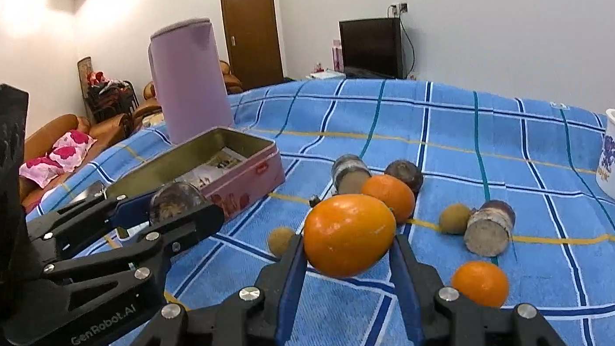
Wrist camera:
The distance between the lens and the orange @ (x=349, y=232) is 102 mm.
A grasp on the orange @ (x=349, y=232) requires a jaw opening of about 37 mm.
